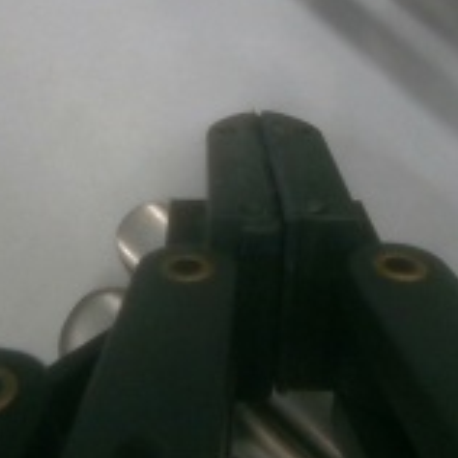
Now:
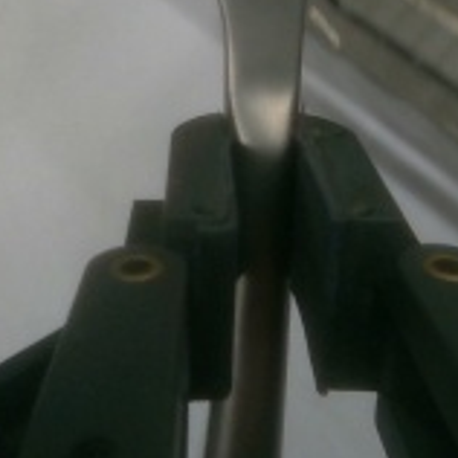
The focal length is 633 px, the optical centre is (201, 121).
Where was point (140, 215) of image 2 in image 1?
on the gripper
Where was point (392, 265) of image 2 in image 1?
on the gripper
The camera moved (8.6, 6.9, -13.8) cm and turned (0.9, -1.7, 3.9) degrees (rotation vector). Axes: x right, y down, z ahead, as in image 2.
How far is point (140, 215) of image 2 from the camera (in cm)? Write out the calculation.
In image 1: it moves with the camera, so can't triangulate
Depth by eye ≈ 8.7 cm
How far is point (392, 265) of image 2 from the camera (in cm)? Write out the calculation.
In image 1: it moves with the camera, so can't triangulate
Depth by eye ≈ 7.2 cm
